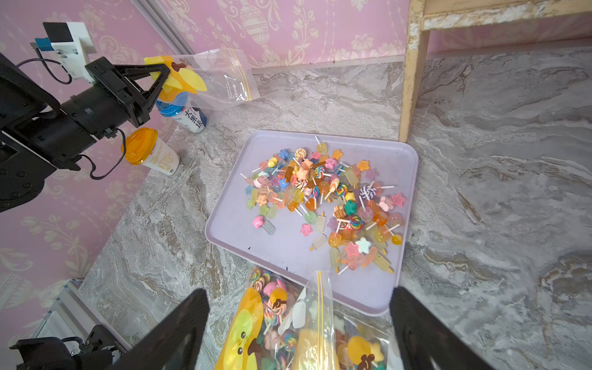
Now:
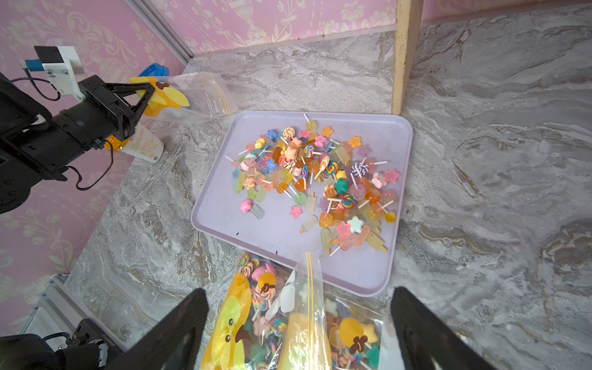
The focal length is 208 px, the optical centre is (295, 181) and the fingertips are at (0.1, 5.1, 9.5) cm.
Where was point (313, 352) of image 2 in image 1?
[322, 368]
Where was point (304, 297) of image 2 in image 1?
[313, 313]
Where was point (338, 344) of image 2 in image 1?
[346, 361]
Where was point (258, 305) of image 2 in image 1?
[269, 319]
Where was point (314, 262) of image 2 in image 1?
[324, 281]
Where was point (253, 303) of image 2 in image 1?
[265, 318]
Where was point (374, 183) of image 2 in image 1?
[382, 206]
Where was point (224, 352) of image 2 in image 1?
[237, 364]
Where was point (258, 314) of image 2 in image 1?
[270, 328]
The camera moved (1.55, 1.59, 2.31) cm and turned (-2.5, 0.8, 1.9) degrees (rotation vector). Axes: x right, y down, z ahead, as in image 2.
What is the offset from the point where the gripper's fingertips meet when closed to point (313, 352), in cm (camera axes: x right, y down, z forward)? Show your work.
Match in image 1: (322, 368)
Lens distortion: small, but non-square pixels can throw off triangulation
Depth by eye ≈ 23.4 cm
Right of the camera ≈ 2.0 cm
Down from the camera ≈ 17.9 cm
From the fingertips = (right, down, depth) − fingertips = (2.0, 17.9, 23.4) − (0.1, 5.1, 9.5) = (1.9, 12.8, 13.9) cm
Would the fingertips close on that exact spot? no
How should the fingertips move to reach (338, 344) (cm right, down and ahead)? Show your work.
Match in image 1: (346, 361)
Lens distortion: small
Without the rotation = (346, 361) rotated by (2.5, -0.8, -1.9) degrees = (347, 343)
Disparity in x = 347 − 338 = 9 px, too small to triangulate
Depth by eye ≈ 24.4 cm
Right of the camera ≈ 5.0 cm
Down from the camera ≈ 17.8 cm
From the fingertips = (right, down, depth) − fingertips = (5.0, 17.8, 24.4) − (0.1, 5.1, 9.5) = (4.9, 12.7, 14.9) cm
Would the fingertips close on that exact spot? no
